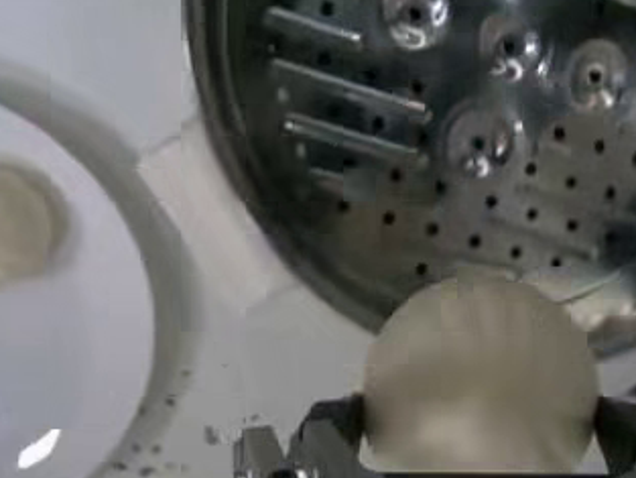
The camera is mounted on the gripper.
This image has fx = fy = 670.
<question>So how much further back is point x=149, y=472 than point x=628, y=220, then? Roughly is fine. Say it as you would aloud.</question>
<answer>Twenty centimetres</answer>
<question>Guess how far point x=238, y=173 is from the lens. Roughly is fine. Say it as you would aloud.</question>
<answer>Thirty centimetres</answer>
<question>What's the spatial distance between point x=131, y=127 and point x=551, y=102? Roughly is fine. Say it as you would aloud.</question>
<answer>Twenty-nine centimetres</answer>
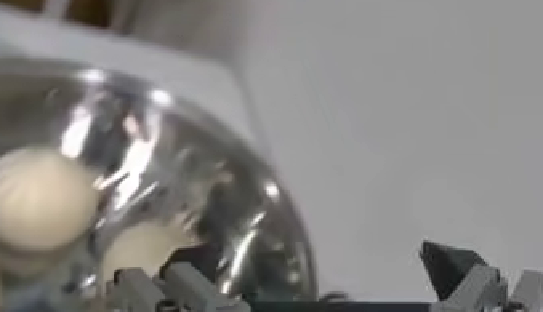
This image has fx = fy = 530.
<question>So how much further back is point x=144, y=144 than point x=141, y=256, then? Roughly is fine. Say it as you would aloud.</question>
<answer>Ten centimetres</answer>
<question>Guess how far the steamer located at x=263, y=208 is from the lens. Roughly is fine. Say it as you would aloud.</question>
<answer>Forty-one centimetres</answer>
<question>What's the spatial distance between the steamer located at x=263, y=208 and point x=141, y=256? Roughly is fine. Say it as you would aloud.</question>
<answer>Ten centimetres</answer>
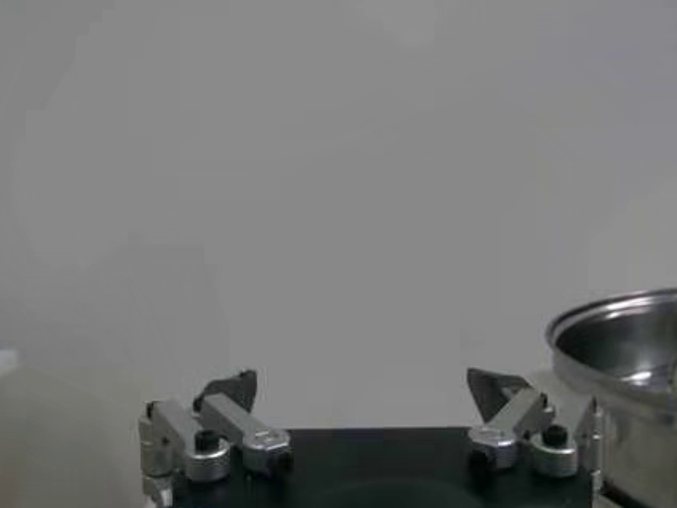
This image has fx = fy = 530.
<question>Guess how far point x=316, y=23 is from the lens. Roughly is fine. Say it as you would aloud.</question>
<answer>Sixty-three centimetres</answer>
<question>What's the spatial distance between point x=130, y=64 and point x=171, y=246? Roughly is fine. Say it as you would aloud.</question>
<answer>Twenty-three centimetres</answer>
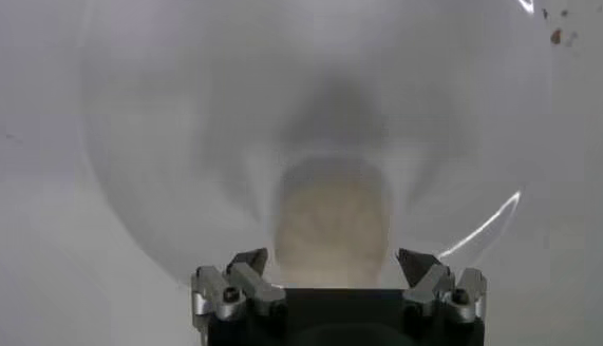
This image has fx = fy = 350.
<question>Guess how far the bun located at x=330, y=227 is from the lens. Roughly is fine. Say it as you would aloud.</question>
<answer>Twenty-seven centimetres</answer>
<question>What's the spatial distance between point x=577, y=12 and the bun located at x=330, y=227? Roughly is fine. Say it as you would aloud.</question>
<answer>Twenty-five centimetres</answer>
